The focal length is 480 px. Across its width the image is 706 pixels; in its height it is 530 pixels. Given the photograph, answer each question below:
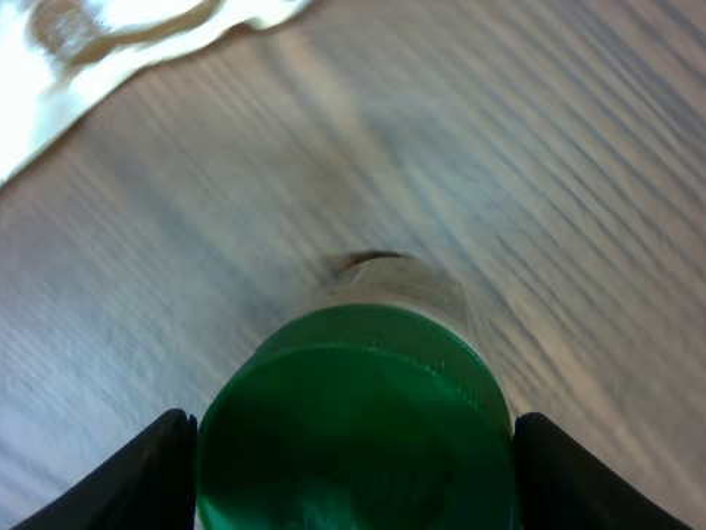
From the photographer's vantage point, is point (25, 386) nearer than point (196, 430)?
No

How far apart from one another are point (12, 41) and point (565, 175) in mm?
185

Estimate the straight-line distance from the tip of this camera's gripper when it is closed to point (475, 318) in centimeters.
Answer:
9.6

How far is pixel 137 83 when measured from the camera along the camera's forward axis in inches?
6.44

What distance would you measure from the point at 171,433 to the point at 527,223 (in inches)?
5.53

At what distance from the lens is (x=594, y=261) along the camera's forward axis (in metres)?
0.178

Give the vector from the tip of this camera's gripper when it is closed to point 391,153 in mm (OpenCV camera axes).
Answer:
(11, -74, 75)

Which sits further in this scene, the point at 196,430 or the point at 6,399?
the point at 6,399

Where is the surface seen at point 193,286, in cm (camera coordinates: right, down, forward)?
(-5.7, 0.8, 17.3)

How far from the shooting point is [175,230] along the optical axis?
17.0cm

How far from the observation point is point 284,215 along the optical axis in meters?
0.171

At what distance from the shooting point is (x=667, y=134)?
0.173 metres

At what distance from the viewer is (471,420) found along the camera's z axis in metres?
0.076

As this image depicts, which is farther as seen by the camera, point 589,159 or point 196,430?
point 589,159

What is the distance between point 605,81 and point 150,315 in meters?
0.185

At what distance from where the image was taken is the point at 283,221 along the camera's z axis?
171 mm

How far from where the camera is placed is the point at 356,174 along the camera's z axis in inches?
6.70

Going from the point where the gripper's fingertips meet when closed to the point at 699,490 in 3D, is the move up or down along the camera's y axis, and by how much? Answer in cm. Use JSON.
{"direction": "down", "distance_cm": 6.0}

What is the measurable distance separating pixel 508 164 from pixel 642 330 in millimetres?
85

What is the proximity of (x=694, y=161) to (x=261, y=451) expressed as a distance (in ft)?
0.613

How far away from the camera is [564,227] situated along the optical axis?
0.577 feet

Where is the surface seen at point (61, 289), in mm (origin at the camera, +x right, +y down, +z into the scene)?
(-103, 9, 172)

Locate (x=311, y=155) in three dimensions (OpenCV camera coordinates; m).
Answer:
(-0.015, -0.039, 0.169)

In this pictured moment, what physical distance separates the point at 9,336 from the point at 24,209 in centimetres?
4.6

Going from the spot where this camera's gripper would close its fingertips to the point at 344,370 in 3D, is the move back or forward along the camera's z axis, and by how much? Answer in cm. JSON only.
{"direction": "back", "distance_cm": 1.9}
